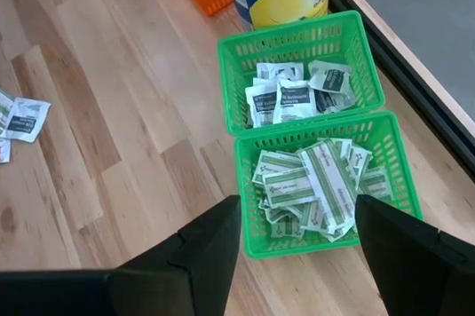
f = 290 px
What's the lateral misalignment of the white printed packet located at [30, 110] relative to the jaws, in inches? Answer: left by 13.1
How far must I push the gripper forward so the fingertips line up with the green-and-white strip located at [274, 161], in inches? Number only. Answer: 6.6
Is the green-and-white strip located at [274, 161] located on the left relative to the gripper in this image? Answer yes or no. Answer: Yes
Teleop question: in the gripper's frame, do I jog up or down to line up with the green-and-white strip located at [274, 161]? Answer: down
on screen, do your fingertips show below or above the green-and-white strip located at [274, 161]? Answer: Below
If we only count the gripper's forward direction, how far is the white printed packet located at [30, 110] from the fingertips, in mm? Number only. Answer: 274
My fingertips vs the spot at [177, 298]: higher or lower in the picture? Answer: Higher
